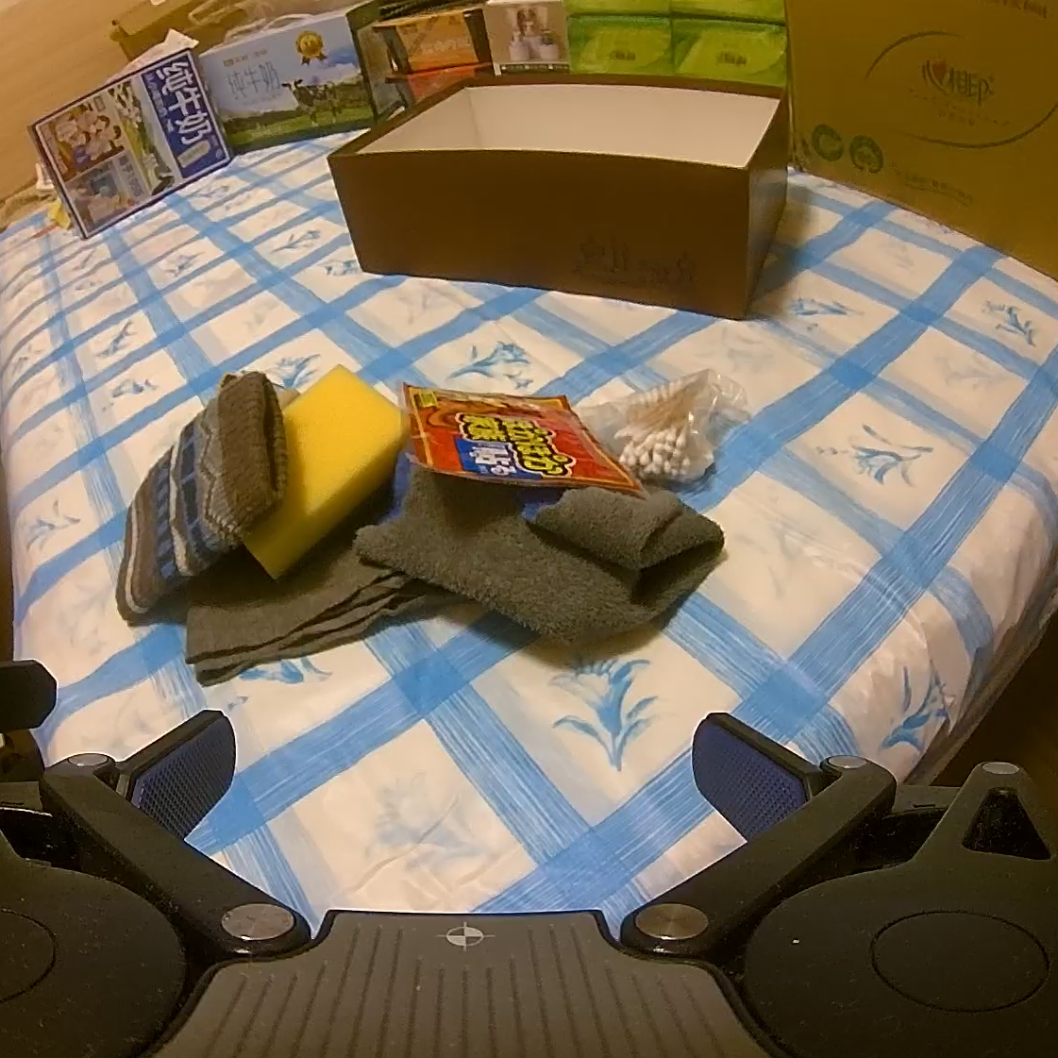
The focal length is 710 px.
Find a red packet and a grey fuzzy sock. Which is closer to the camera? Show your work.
Red packet: at (514, 439), depth ≈ 34.8 cm
Grey fuzzy sock: at (604, 562), depth ≈ 30.5 cm
Depths: 30.5 < 34.8
Answer: grey fuzzy sock
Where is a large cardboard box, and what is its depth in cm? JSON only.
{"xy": [604, 188], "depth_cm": 43.0}
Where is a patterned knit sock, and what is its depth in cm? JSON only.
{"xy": [221, 478], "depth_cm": 33.6}
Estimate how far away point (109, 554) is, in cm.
42.6
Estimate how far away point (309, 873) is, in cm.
27.3
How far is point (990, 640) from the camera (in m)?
0.286
